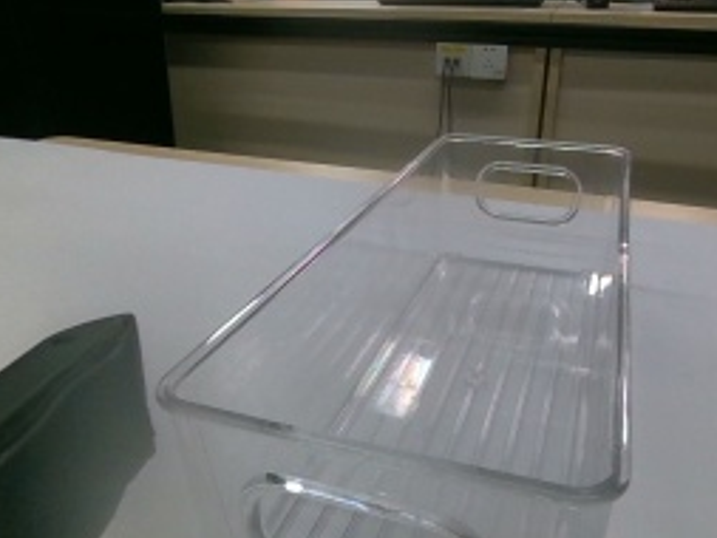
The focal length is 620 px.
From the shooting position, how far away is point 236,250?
1.268 feet

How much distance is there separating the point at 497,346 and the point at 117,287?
20.8 cm

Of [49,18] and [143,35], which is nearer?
[49,18]

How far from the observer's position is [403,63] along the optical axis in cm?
153.9

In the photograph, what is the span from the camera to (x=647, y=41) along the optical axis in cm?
130.1

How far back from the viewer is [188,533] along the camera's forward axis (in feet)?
0.635

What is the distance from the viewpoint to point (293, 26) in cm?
158.0

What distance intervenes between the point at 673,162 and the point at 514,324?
132.3 centimetres

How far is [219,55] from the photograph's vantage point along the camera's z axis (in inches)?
66.85

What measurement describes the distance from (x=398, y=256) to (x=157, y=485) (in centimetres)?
14.1

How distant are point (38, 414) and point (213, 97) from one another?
5.893 ft

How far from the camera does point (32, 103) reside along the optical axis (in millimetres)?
1137

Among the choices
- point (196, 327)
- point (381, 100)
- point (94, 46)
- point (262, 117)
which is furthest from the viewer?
point (262, 117)

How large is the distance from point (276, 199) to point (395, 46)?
3.873 ft

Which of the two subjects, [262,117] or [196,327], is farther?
[262,117]

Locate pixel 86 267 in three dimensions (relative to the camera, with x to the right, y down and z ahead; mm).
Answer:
(-160, 0, 372)

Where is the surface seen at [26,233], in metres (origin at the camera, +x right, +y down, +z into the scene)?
(-0.220, -0.023, 0.420)

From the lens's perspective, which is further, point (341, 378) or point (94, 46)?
point (94, 46)

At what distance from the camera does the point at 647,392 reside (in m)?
0.249

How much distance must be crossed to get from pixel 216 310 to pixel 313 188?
0.194 meters

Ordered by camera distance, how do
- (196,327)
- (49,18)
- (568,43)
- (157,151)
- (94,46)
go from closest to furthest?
(196,327) → (157,151) → (49,18) → (94,46) → (568,43)

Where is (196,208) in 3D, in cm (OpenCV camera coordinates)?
(-11.7, -4.4, 45.7)

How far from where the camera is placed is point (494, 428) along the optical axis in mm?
235
